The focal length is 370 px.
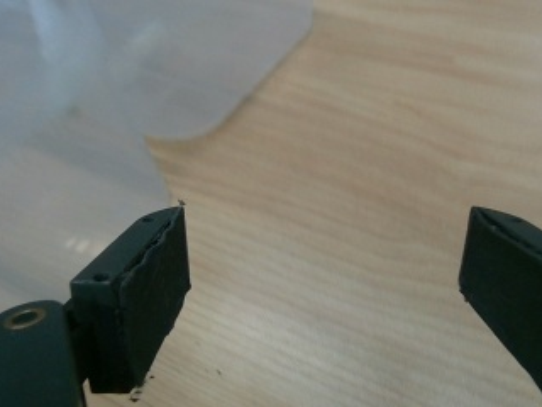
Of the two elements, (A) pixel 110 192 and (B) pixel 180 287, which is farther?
(A) pixel 110 192

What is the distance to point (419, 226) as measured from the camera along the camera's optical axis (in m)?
0.181

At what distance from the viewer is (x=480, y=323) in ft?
0.498

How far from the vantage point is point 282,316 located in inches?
6.43

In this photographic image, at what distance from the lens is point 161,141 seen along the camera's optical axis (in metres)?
0.233

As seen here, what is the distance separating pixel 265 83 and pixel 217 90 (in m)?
0.033

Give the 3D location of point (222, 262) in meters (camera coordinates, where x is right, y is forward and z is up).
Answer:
(-0.023, 0.182, -0.029)

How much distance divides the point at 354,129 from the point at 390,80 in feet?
0.178

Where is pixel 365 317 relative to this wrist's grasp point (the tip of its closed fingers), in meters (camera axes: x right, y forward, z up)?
(0.026, 0.047, -0.044)

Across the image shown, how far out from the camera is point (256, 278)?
17.5 centimetres

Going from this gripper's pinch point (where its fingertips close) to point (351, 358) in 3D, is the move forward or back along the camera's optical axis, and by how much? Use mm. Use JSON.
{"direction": "forward", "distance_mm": 38}

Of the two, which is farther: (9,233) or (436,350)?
(9,233)

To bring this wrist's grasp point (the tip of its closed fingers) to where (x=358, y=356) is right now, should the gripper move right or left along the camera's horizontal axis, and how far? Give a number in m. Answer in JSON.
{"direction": "right", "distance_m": 0.021}

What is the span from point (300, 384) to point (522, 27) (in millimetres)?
297

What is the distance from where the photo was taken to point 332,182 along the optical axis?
0.202 meters

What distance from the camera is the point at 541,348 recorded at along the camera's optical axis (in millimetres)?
69

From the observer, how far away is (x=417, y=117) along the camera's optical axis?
22.4 centimetres

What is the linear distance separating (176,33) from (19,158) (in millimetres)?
150

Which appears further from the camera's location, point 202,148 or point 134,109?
point 134,109

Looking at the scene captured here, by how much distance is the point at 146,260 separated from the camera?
0.075 metres

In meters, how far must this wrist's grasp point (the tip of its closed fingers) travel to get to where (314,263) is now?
0.068

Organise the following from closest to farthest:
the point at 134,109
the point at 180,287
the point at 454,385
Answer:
the point at 180,287
the point at 454,385
the point at 134,109

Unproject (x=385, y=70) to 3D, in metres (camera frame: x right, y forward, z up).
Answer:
(0.080, 0.253, 0.093)

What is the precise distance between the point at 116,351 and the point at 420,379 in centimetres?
12.3

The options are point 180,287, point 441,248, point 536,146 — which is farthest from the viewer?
point 536,146

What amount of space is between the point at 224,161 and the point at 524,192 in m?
0.165

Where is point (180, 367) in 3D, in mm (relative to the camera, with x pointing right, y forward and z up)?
(-38, 156, -68)
